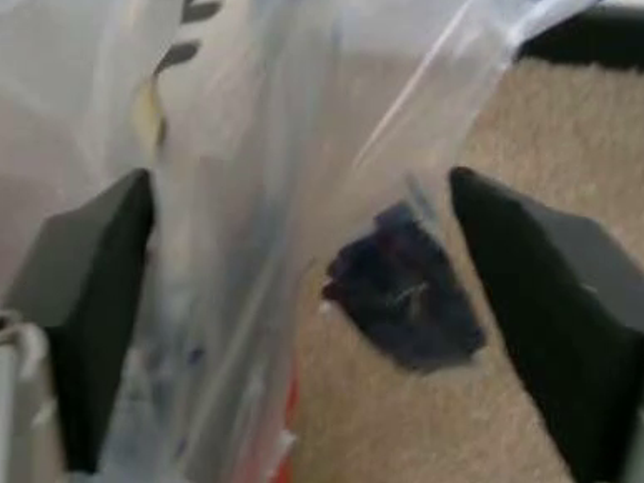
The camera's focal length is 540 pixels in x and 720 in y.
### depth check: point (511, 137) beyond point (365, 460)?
yes

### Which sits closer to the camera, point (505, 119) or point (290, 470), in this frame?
point (290, 470)

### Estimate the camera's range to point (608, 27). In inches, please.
19.5 inches

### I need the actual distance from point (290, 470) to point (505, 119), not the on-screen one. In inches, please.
11.8 inches

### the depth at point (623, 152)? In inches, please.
18.9 inches

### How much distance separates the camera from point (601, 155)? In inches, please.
18.9 inches

